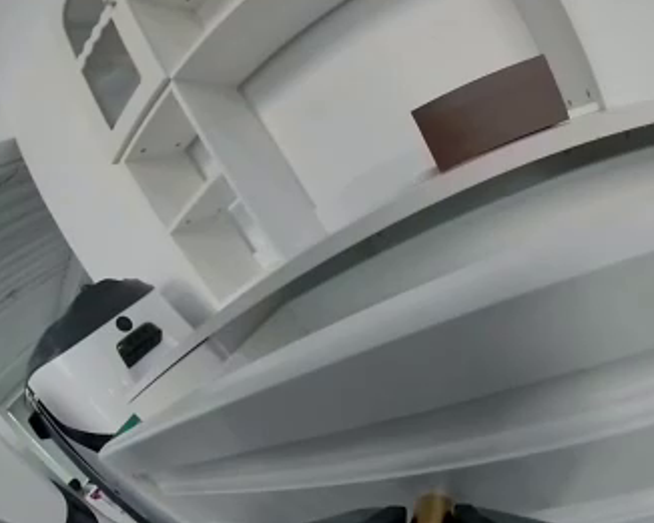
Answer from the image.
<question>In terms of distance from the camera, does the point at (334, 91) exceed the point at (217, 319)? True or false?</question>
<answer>True</answer>
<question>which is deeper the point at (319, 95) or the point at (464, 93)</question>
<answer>The point at (319, 95)</answer>
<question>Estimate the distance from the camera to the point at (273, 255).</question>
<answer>About 39.6 in</answer>
